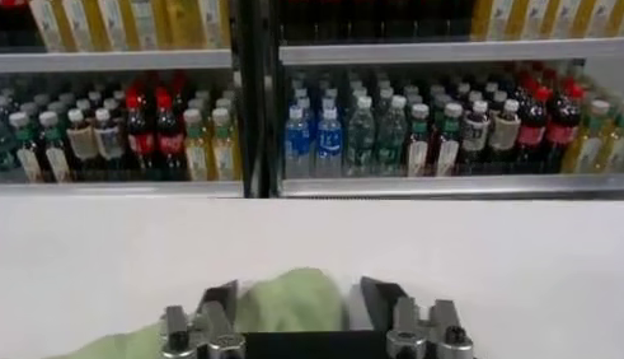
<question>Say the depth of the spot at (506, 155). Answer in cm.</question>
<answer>109.6 centimetres</answer>
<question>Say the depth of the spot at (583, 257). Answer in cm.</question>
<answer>25.9 centimetres</answer>
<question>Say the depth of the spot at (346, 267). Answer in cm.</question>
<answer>24.8 centimetres</answer>
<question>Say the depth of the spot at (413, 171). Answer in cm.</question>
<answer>110.5 centimetres</answer>
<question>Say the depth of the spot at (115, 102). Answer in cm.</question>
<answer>107.9 centimetres</answer>
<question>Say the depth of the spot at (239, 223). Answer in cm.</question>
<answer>28.2 centimetres</answer>
